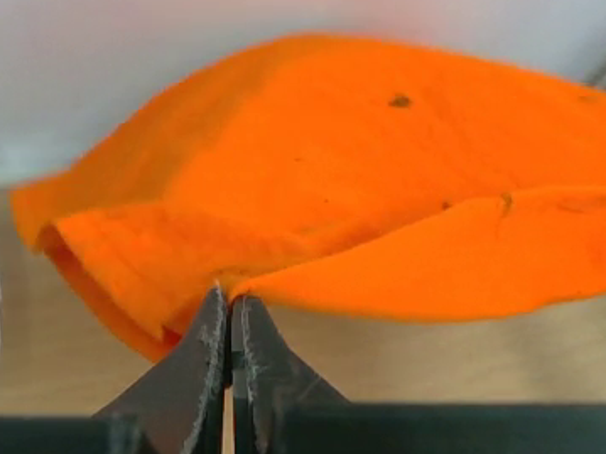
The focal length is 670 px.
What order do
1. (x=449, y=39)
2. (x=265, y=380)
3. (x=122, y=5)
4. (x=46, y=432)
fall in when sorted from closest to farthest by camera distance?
(x=46, y=432) → (x=265, y=380) → (x=122, y=5) → (x=449, y=39)

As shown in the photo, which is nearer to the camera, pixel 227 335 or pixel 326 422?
pixel 326 422

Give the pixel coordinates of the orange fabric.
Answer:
[416,193]

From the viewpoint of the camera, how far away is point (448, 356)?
28.50 inches

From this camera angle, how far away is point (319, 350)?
0.66 metres

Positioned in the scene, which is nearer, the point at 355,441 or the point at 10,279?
the point at 355,441

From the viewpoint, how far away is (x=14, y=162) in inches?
25.15

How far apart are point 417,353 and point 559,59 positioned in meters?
0.43

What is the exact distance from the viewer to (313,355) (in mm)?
654

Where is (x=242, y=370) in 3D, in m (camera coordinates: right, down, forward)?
(-0.009, 0.021, 0.097)

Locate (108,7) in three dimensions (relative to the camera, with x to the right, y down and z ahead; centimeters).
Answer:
(-16.0, -18.1, 53.2)

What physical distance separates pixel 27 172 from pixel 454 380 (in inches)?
19.24

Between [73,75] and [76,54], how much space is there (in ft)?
0.08

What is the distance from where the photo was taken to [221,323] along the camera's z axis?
12.1 cm

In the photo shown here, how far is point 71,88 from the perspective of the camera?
59.3 cm

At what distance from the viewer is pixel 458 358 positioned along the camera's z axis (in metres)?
0.73

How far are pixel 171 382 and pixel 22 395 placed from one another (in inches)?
19.28

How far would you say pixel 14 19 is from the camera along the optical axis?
0.51 meters
